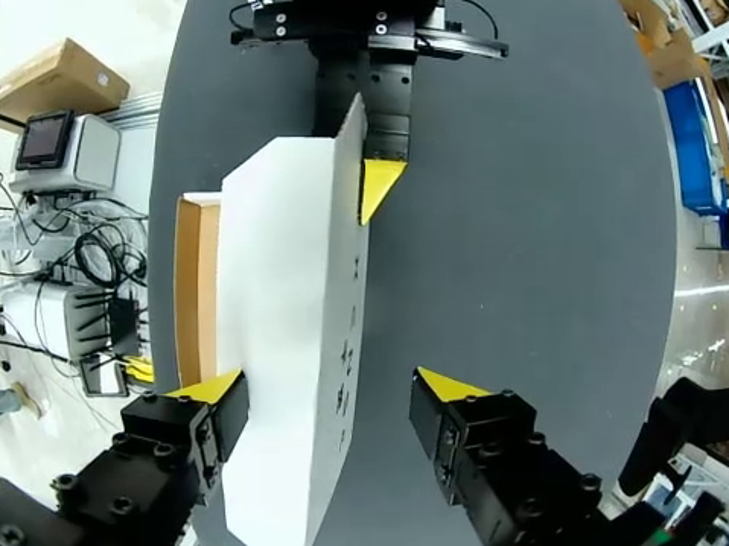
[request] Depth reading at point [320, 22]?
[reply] 4.4 in
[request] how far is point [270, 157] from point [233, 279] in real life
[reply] 1.9 in
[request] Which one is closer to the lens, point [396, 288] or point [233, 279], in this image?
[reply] Point [233, 279]
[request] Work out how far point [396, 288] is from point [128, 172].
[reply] 41.2 in
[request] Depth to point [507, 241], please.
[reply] 11.2 in
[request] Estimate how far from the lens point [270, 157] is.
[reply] 4.3 in
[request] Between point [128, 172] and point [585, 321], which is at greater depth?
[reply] Point [128, 172]
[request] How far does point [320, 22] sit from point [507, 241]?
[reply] 9.7 in
